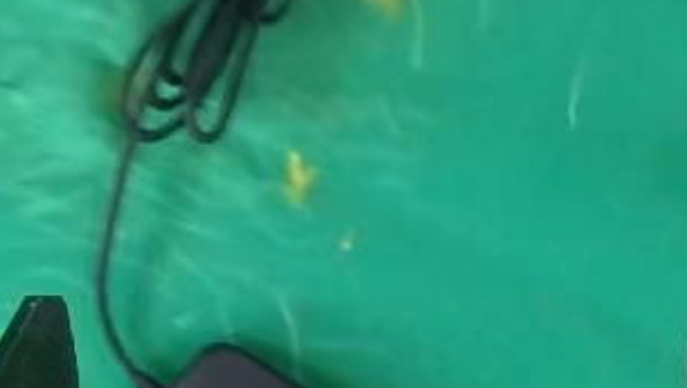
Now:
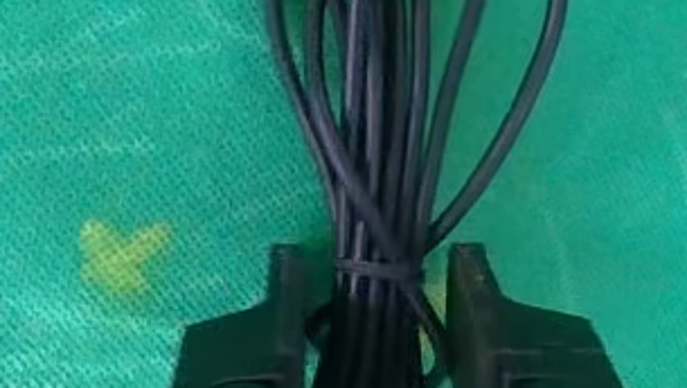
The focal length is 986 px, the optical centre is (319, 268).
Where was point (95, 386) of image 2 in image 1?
out of view
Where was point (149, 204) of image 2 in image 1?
out of view
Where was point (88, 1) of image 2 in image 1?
out of view
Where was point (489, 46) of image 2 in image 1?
out of view
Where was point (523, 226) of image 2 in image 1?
out of view
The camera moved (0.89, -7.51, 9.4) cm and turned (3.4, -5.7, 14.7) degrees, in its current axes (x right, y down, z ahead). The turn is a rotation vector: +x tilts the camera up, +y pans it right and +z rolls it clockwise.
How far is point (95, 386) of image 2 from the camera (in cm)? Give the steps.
In image 1: out of view, so can't triangulate
Depth by eye ~ 16.2 cm
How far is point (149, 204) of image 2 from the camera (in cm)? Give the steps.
In image 1: out of view, so can't triangulate
Depth by eye ~ 15.9 cm
